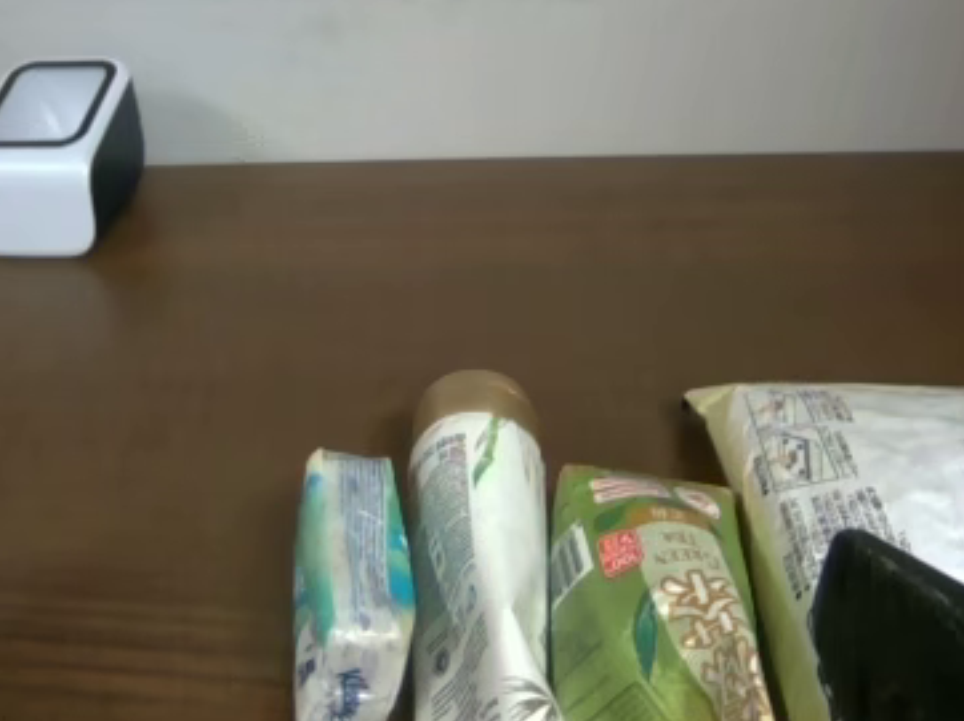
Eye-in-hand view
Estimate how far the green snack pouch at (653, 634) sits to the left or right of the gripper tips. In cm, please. 6.9 to the right
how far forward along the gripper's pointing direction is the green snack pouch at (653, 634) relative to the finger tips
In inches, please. 3.8
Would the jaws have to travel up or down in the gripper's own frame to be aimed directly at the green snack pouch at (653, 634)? down
